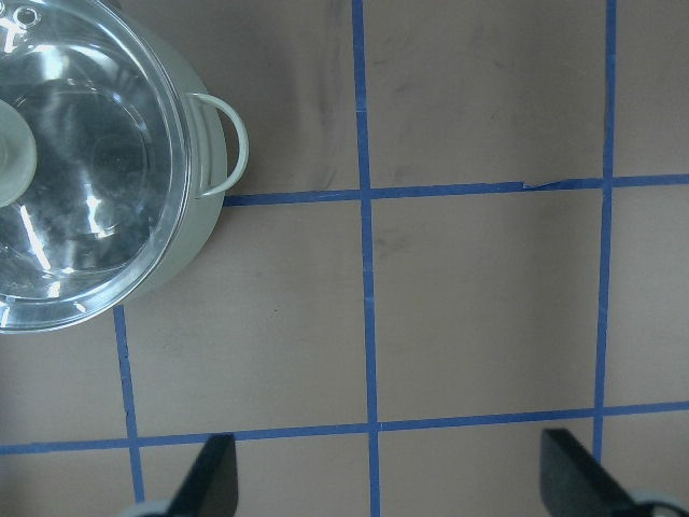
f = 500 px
Does the TCP fall short of the pot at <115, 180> after 200 mm along its heading? Reply YES or NO. -> YES.
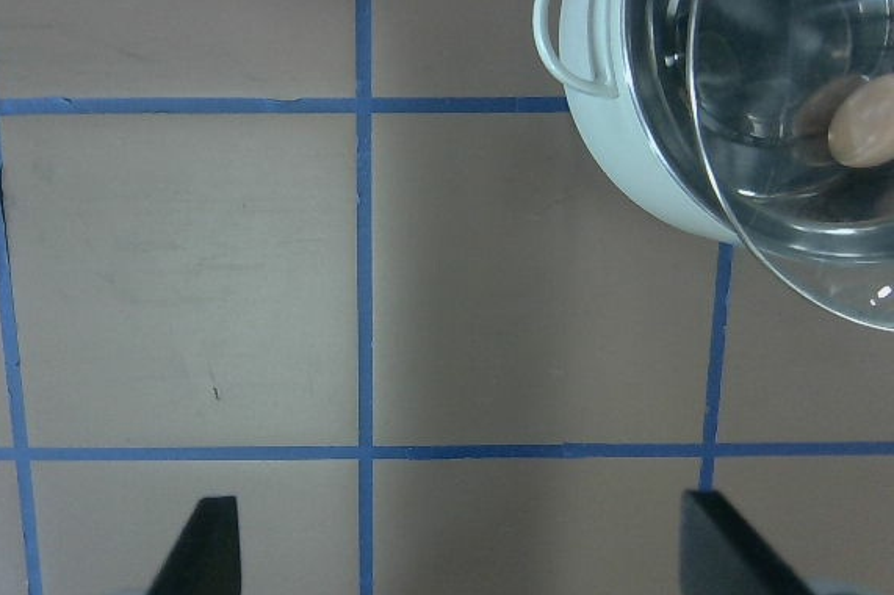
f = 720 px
Does the TCP fall short of the brown egg at <860, 133> after 470 mm along its heading? Reply YES or NO. -> NO.
